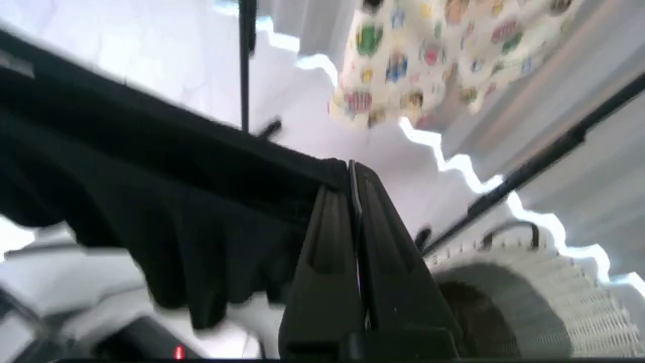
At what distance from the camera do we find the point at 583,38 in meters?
0.89

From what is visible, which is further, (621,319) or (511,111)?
(511,111)

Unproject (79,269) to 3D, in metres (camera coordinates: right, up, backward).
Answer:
(-0.690, -0.256, -0.926)

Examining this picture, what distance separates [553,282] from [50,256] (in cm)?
135.1

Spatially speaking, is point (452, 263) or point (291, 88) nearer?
point (452, 263)

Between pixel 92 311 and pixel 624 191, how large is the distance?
1.57m

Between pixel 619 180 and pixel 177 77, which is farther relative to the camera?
pixel 177 77

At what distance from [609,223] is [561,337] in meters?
0.62

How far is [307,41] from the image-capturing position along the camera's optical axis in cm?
150.1

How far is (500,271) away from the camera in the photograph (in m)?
0.86

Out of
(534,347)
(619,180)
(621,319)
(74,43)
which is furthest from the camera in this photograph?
(74,43)

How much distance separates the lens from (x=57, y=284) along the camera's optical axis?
2.951 ft

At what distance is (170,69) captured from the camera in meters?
1.38

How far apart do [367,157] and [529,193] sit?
0.67 meters

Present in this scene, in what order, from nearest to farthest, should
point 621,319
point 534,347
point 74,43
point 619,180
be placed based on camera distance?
point 621,319
point 534,347
point 619,180
point 74,43

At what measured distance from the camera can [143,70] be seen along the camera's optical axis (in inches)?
53.38

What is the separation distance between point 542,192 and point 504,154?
219 mm

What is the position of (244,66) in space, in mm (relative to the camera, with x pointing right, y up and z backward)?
(-208, 313, -896)

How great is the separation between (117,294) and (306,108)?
3.213 ft

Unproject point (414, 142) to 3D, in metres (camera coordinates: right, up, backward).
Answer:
(0.410, 0.165, -1.427)

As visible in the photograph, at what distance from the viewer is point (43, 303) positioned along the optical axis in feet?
2.87

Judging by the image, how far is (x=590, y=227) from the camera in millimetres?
1237

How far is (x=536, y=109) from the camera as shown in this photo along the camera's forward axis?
1.07 metres
